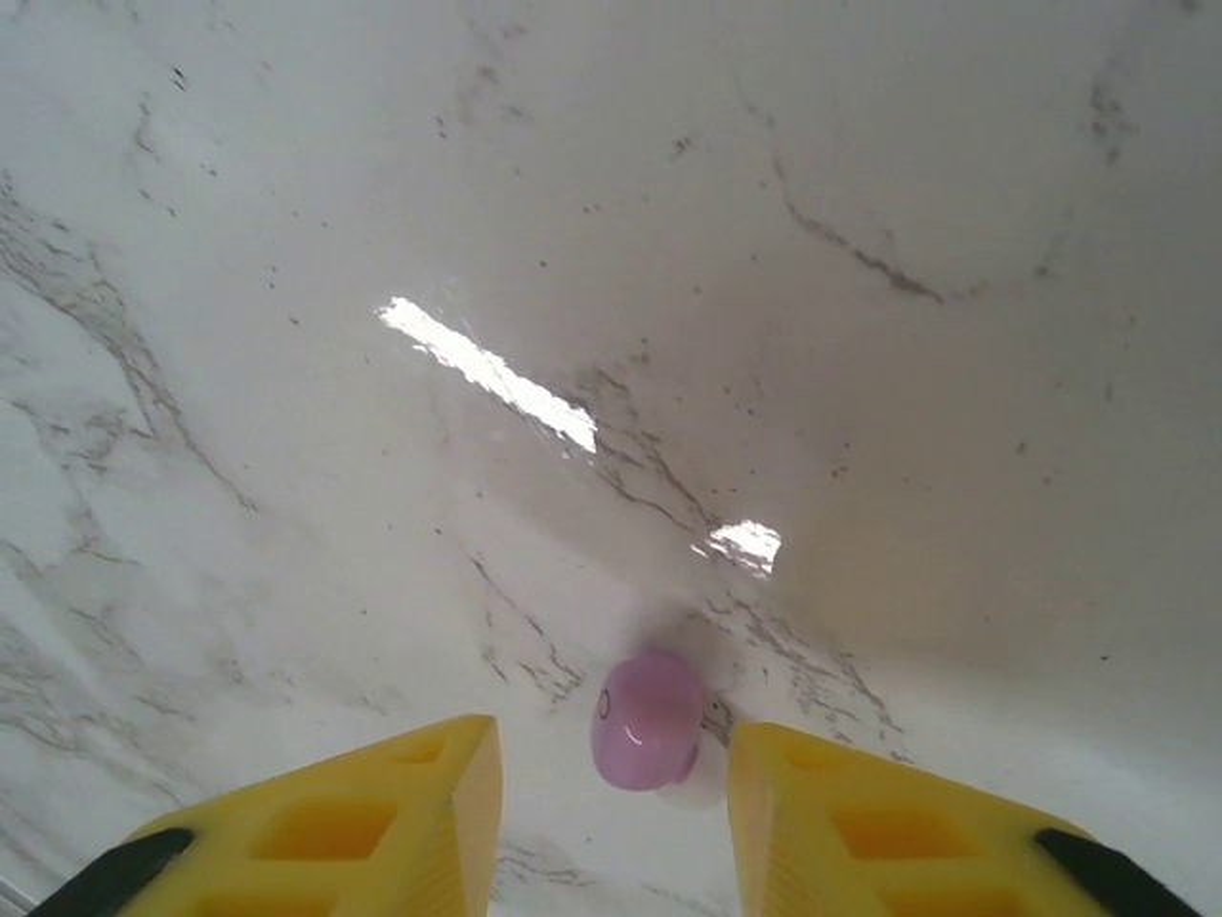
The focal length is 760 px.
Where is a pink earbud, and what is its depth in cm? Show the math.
Position in the image: (652, 702)
Edges: (641, 789), (654, 654)
Span in pixels = √((654 - 641)² + (789 - 654)²) = 136 px
Physical span ≈ 1.9 cm
Depth = focal length × physical span / span in pixels = 760 × 1.9 / 136 = 10.6 cm
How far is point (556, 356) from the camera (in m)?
0.10
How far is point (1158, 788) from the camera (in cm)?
9.6
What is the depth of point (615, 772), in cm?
10.7
